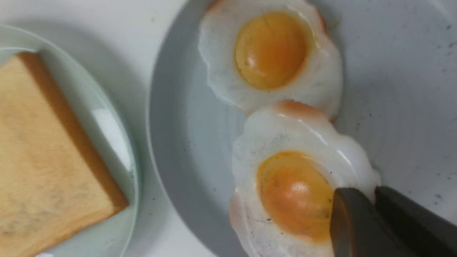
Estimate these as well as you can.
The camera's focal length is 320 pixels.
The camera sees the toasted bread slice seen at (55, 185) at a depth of 0.21 metres.
